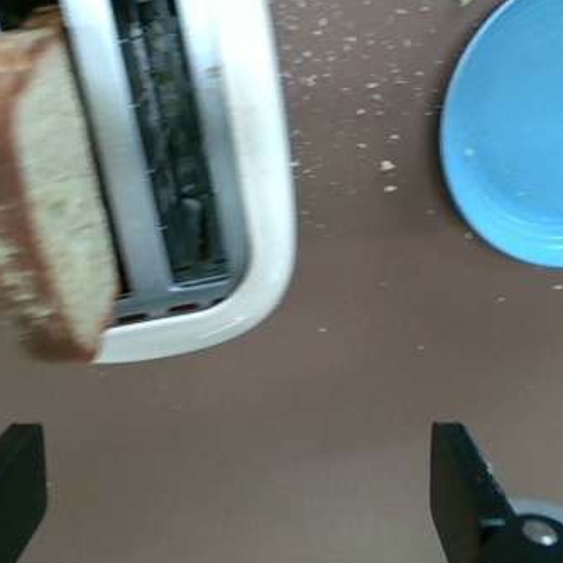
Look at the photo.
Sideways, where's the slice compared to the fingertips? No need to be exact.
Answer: left 60 millimetres
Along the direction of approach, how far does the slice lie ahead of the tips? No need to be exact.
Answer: 30 millimetres
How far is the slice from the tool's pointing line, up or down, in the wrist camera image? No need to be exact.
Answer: up 49 millimetres
